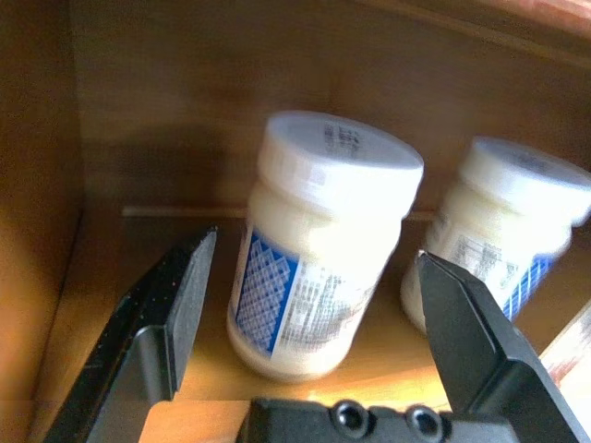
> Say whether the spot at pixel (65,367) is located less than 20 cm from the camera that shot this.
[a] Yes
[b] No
[a] Yes
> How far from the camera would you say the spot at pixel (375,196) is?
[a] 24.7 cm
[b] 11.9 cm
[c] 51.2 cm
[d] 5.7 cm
[b] 11.9 cm
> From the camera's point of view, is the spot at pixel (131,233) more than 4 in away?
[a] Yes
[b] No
[a] Yes
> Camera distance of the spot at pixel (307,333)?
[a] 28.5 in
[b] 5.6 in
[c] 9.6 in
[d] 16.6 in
[b] 5.6 in
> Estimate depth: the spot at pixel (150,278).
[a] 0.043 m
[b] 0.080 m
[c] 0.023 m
[b] 0.080 m
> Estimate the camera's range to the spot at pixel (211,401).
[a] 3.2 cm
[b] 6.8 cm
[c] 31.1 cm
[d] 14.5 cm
[d] 14.5 cm
